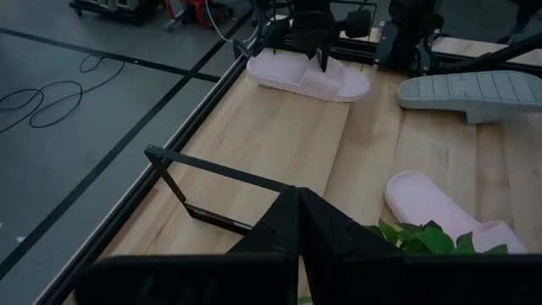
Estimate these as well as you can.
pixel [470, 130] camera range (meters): 0.53
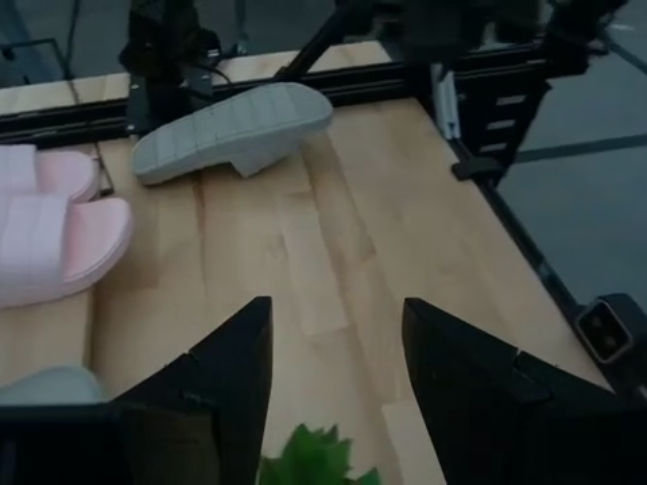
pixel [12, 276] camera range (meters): 0.35
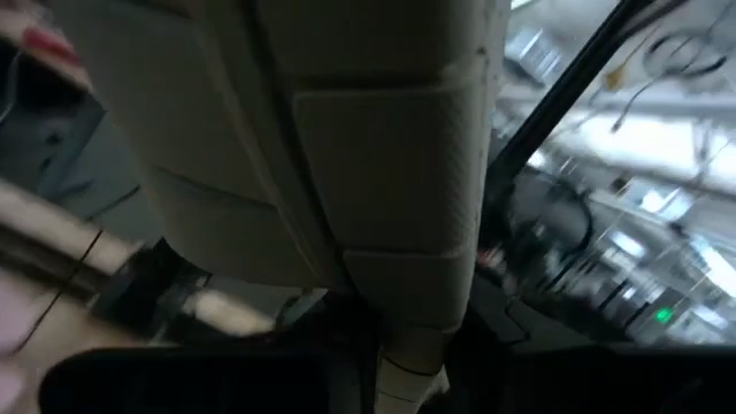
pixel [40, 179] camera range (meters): 2.17
